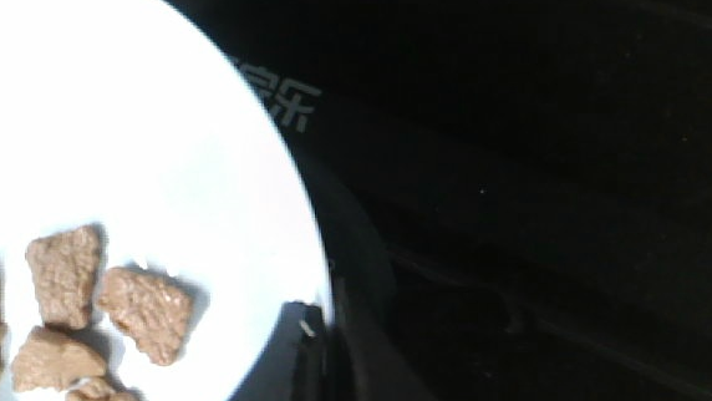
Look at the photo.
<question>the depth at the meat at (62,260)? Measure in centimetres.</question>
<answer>15.7 cm</answer>
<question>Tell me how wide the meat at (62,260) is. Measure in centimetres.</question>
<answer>1.6 cm</answer>
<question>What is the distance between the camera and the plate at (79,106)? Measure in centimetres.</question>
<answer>15.1 cm</answer>
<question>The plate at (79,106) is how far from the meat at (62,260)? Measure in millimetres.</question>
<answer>40 mm</answer>
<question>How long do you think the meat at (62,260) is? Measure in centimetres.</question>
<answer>2.4 cm</answer>
